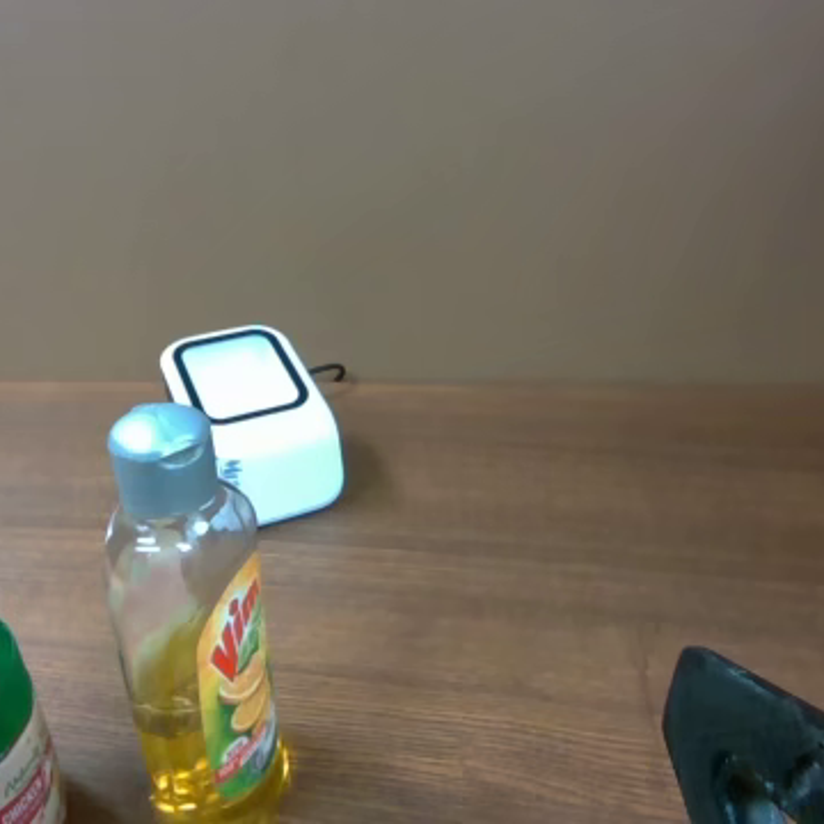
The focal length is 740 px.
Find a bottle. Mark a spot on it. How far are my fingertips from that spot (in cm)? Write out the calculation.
Where the fingertips would meet: pixel (306, 683), depth ≈ 9.5 cm
Bottle: pixel (186, 598), depth ≈ 22.8 cm
Forward = object depth − fingertip depth = 22.8 − 9.5 = 13.3 cm
Right of the fingertips ≈ -3.7 cm
Down from the fingertips ≈ 2.3 cm
Straight-line distance = √(forward² + right² + down²) = √(13.3² + (-3.7)² + 2.3²) = 14.0 cm
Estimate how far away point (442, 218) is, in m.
0.563
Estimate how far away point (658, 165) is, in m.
0.518
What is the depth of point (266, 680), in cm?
26.3
